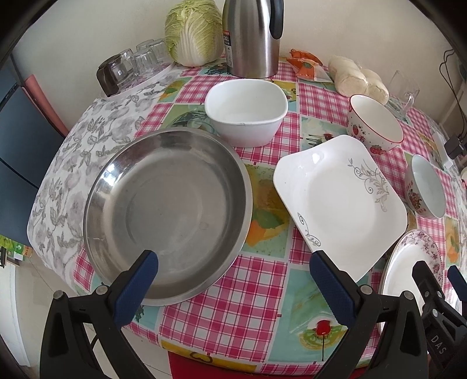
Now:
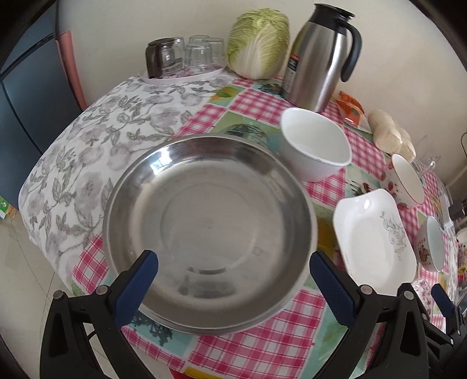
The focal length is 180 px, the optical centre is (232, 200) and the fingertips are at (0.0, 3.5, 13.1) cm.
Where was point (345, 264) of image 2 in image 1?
[298, 224]
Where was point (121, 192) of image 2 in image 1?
[92, 204]
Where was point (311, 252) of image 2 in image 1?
[246, 214]
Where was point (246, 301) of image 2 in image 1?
[197, 270]
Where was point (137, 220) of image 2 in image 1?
[108, 223]
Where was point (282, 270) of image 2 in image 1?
[225, 237]
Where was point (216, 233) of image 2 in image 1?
[169, 217]
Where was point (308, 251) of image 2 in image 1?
[244, 214]
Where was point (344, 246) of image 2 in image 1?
[295, 205]
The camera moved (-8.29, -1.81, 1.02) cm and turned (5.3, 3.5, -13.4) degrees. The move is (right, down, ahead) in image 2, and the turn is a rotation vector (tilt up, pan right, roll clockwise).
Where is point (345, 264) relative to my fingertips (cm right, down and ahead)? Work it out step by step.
Match in image 1: (298, 224)
Lens distortion: too large to triangulate
Estimated depth ≈ 16.6 cm
Right of the camera ≈ 12.9 cm
Down from the camera ≈ 7.3 cm
From the fingertips = (right, down, depth) − fingertips = (12.9, 7.3, 16.6) − (0.0, 3.5, 13.1) = (12.9, 3.8, 3.5) cm
Is that point where the fingertips would close? no
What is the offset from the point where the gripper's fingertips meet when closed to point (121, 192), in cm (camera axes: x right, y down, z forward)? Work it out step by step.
Match in image 1: (92, 204)
Lens distortion: too large to triangulate
Estimated depth ≈ 18.1 cm
Right of the camera ≈ -13.0 cm
Down from the camera ≈ -0.9 cm
From the fingertips = (right, down, depth) − fingertips = (-13.0, -0.9, 18.1) − (0.0, 3.5, 13.1) = (-13.0, -4.4, 5.0) cm
Is that point where the fingertips would close? no
